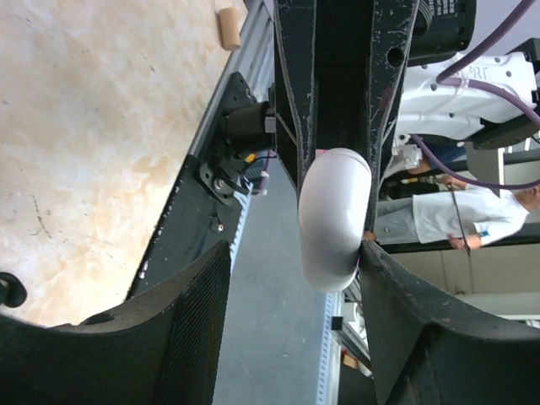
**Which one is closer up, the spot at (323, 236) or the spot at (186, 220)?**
The spot at (323, 236)

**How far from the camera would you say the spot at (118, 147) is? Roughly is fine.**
Around 336mm

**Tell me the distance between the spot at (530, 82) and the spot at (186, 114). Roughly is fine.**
Around 381mm

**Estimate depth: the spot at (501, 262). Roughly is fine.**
Around 4094mm

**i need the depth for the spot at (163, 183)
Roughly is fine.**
Around 382mm

